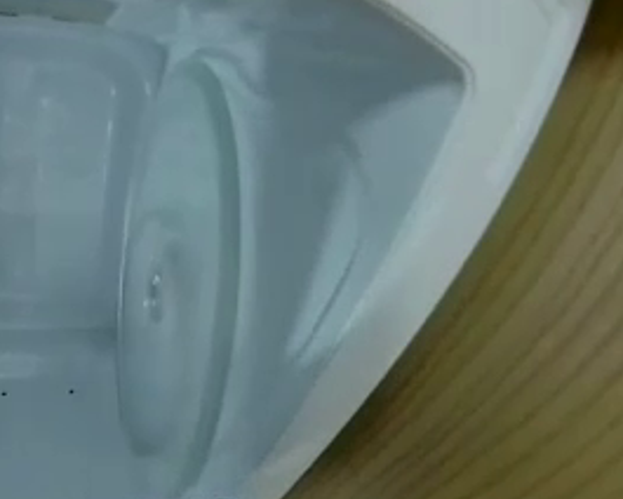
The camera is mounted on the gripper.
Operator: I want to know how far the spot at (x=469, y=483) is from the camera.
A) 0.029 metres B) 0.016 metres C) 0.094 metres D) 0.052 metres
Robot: C)
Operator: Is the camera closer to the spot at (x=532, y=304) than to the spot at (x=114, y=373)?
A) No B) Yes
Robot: B)
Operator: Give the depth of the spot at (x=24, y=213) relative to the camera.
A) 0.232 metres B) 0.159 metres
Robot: A)
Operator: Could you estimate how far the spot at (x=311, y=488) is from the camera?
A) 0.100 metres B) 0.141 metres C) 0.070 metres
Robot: B)
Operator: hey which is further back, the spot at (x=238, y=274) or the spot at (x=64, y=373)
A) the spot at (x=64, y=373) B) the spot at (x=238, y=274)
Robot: A)
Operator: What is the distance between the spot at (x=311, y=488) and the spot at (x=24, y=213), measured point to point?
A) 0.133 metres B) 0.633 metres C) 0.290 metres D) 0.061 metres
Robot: C)
